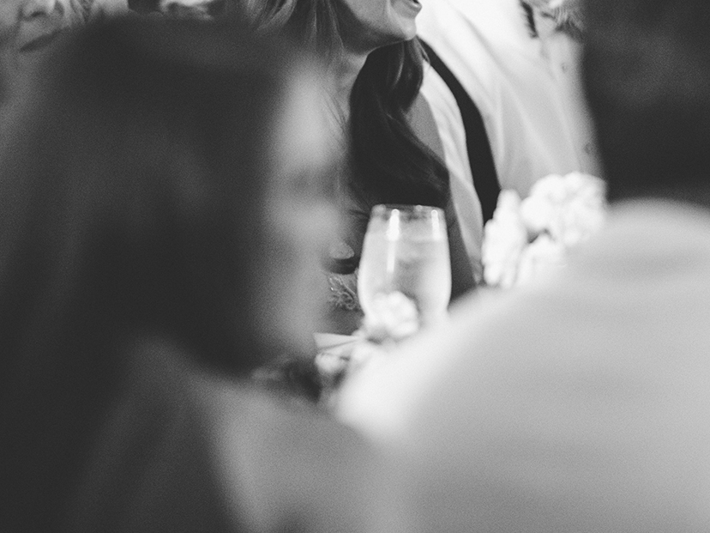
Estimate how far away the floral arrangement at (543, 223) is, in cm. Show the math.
Edges: (482, 247), (606, 207)
Physical size ≈ 14.4 cm
Size in pixels = √((606 - 482)² + (247 - 207)²) = 130 px
Focal length ≈ 3780 px
Depth = focal length × physical size / size in pixels = 3780 × 14.4 / 130 = 418.7 cm
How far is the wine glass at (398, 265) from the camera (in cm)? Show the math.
Edges: (422, 205), (422, 325)
Physical size ≈ 12.9 cm
Size in pixels = 325 - 205 = 120 px
Depth = focal length × physical size / size in pixels = 3780 × 12.9 / 120 = 406.4 cm
